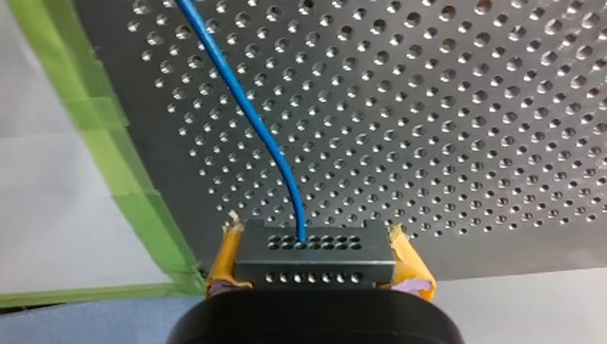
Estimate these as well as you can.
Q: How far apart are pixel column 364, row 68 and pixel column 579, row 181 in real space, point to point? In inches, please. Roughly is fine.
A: Approx. 8 inches.
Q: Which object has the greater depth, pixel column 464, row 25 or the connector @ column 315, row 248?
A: Pixel column 464, row 25.
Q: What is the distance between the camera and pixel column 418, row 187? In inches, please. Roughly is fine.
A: Approx. 14 inches.
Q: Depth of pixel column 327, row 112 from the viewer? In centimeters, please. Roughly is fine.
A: Approx. 31 centimeters.
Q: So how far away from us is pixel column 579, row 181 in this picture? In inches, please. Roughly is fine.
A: Approx. 13 inches.
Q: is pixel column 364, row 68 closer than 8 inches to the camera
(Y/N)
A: N.
